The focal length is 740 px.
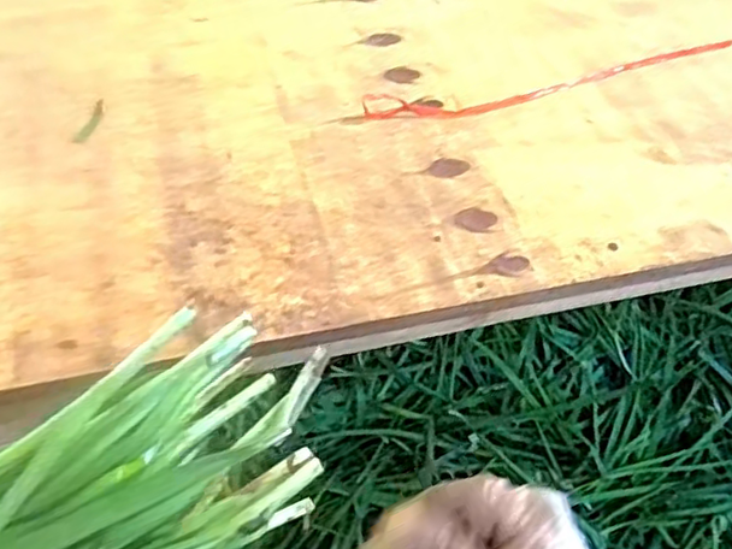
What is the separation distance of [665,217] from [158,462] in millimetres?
331

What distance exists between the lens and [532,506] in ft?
1.08

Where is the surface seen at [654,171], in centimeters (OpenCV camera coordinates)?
(19.8, -7.1, 48.6)

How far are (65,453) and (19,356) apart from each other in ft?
0.41

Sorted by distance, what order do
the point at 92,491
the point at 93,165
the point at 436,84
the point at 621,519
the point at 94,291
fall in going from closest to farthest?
the point at 92,491
the point at 94,291
the point at 93,165
the point at 436,84
the point at 621,519

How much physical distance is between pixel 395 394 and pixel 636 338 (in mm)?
317

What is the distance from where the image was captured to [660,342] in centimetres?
93.4

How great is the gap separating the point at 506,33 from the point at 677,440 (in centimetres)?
59.3

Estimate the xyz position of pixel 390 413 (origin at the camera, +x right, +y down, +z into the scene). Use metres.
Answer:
(0.034, 0.171, 0.928)

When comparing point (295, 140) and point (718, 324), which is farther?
point (718, 324)

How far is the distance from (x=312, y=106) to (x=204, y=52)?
10.2cm

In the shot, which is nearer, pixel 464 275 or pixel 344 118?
pixel 464 275

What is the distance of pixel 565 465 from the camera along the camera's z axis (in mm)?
911

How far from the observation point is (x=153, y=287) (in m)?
0.41

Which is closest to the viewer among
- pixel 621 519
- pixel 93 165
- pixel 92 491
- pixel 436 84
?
pixel 92 491

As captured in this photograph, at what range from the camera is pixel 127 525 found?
11.18 inches

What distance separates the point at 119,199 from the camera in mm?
456

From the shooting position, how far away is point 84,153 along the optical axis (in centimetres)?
48.6

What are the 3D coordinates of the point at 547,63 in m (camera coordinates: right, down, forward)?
(0.147, -0.170, 0.574)

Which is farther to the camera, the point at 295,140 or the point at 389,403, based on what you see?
the point at 389,403

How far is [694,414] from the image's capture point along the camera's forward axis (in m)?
0.93

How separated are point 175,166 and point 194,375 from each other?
7.89 inches

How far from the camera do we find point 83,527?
27.7 centimetres
